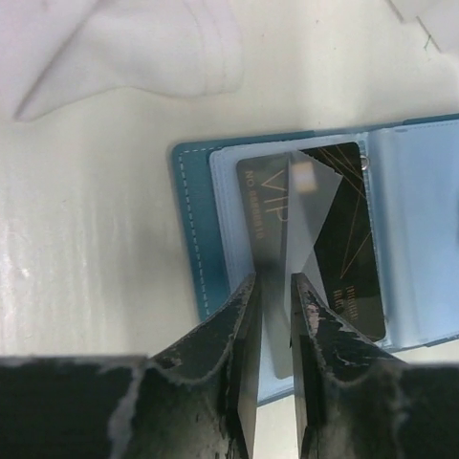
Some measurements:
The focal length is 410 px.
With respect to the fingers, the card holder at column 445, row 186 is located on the right.
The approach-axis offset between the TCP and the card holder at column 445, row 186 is 50 millimeters.
